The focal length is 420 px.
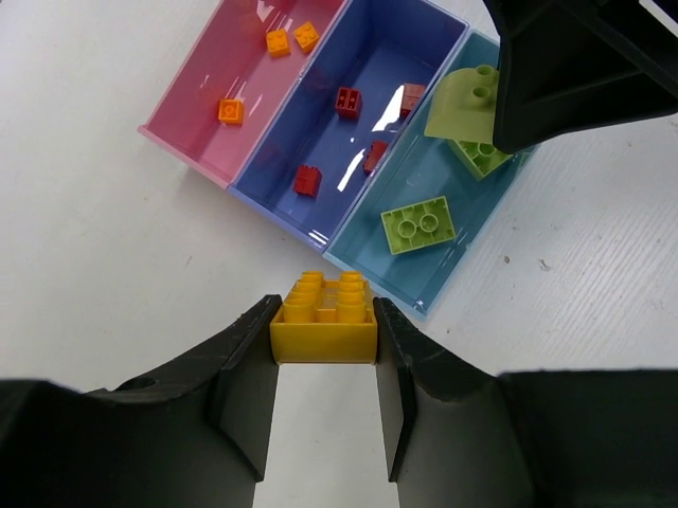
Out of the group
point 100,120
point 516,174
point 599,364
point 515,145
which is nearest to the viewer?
point 515,145

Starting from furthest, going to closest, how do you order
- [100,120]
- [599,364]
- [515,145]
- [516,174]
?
[100,120], [599,364], [516,174], [515,145]

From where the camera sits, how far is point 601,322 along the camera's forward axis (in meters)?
0.31

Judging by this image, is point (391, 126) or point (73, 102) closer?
point (391, 126)

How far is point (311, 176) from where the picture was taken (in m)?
0.31

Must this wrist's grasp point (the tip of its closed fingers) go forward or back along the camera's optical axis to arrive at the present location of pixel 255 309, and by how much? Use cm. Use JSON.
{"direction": "back", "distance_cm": 2.1}

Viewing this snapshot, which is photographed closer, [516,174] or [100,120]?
[516,174]

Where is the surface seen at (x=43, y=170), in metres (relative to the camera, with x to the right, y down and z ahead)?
(-0.259, -0.078, 0.357)

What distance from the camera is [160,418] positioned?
0.171ft

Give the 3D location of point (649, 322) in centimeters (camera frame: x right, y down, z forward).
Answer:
(22.7, 4.6, 30.2)

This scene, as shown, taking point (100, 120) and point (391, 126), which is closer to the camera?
point (391, 126)

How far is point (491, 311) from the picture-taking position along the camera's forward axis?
31.5 centimetres

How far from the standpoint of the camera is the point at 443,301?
0.32 m

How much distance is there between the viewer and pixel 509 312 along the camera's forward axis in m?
0.31

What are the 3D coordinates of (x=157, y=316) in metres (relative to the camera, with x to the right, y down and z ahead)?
(-0.154, 0.047, 0.344)

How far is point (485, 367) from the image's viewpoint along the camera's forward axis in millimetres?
314

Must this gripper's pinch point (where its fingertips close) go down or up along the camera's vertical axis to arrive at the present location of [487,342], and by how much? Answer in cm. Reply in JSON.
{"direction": "down", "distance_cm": 4.6}

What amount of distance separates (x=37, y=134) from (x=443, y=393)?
1.399 feet

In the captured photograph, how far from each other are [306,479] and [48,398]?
33.3 cm

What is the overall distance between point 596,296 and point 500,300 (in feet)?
0.23

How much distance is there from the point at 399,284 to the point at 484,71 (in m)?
0.16

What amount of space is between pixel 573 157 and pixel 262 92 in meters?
0.25

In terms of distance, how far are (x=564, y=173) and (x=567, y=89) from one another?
0.599ft

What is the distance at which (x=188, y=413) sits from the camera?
61 mm

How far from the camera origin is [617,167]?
30.6cm

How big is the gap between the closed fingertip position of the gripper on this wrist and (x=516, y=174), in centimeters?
16.6

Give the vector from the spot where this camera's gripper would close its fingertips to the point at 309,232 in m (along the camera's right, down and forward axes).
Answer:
(-0.019, -0.038, 0.176)
